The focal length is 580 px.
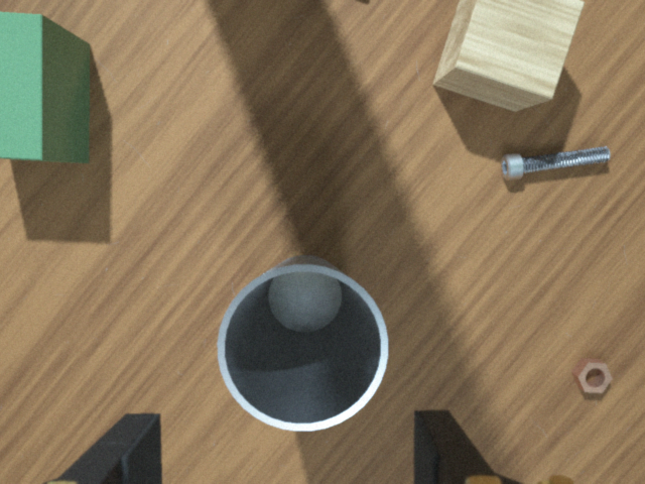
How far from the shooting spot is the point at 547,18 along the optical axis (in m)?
0.29

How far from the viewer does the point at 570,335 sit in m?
0.37

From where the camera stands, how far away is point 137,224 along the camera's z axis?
13.94 inches

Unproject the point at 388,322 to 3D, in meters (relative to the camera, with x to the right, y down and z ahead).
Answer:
(0.042, 0.050, 0.364)

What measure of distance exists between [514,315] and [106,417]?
0.869 feet

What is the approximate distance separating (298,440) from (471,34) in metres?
0.26

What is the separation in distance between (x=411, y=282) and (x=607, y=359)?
13.8cm

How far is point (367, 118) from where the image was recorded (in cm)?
35.0

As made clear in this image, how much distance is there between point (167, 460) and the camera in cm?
37.0

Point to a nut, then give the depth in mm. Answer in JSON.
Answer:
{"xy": [598, 381], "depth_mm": 366}

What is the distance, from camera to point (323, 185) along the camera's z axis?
354 millimetres

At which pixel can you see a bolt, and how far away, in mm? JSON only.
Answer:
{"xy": [551, 161], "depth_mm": 344}

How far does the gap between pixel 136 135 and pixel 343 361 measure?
0.595 ft

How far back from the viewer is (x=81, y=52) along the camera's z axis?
1.081ft

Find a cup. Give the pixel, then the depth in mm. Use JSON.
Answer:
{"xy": [302, 345], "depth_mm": 338}

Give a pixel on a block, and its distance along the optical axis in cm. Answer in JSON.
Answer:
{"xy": [14, 88], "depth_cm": 28.4}

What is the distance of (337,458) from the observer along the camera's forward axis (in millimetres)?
373

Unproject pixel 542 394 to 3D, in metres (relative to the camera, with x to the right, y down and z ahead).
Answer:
(0.142, 0.099, 0.371)
